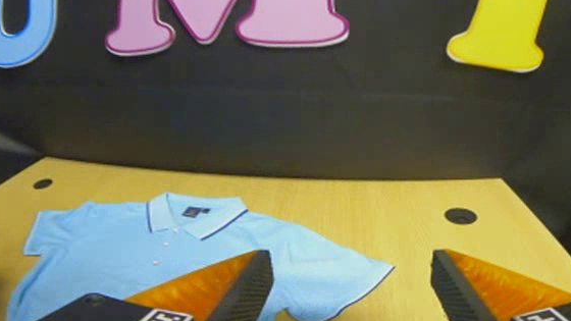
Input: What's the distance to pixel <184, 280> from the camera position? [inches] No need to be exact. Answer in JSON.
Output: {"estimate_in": 5}
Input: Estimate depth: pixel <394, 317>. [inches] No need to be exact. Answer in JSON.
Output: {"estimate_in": 12}
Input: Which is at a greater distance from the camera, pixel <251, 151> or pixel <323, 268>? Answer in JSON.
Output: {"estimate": "pixel <251, 151>"}
